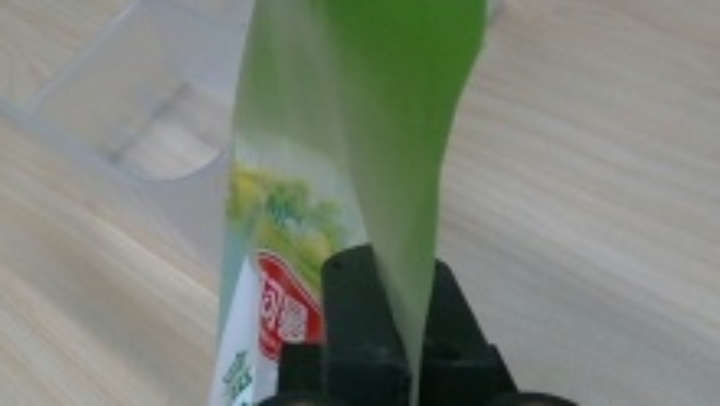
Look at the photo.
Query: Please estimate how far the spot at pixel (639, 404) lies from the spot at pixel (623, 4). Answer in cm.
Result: 20.4
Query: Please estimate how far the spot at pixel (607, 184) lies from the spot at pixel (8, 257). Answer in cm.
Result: 28.1
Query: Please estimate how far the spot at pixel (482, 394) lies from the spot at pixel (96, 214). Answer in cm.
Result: 30.3
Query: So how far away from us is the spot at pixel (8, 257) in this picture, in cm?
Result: 34.0
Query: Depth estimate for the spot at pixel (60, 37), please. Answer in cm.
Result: 42.9
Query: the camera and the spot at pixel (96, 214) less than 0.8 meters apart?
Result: yes
